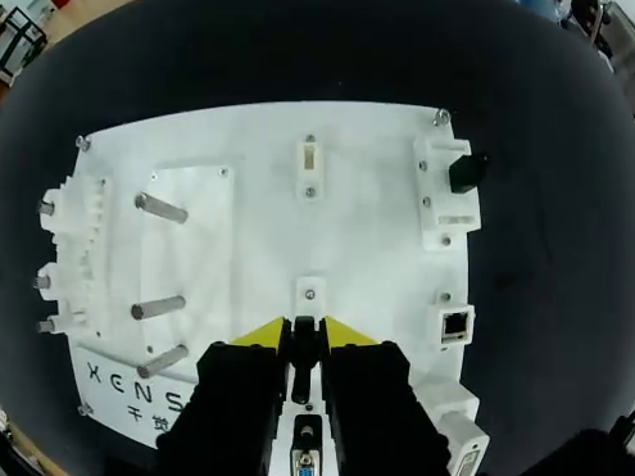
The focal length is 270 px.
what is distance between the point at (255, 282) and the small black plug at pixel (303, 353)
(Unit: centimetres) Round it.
6 cm

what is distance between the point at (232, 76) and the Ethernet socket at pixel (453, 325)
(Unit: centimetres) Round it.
22 cm

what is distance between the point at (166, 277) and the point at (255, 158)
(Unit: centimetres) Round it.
9 cm

